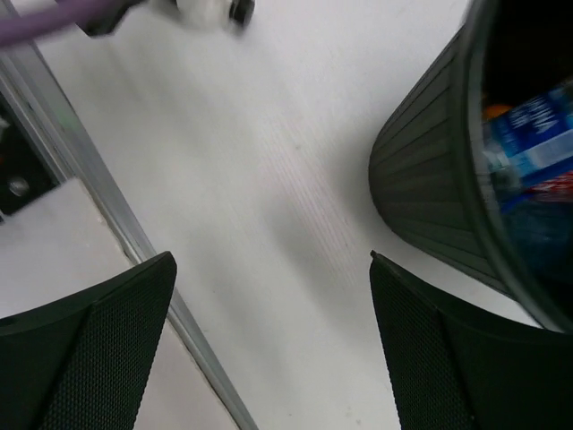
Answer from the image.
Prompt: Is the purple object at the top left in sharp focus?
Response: No, it's blurry.

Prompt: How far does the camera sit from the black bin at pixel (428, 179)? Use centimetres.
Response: 20.5 centimetres

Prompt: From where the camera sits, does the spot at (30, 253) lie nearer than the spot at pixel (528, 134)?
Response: no

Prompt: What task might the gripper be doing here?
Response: Possibly putting items into or taking them from a bin

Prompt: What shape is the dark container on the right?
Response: It is round, with a curved rim and ribbed sides.

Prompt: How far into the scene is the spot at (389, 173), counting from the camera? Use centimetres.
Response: 30.2 centimetres

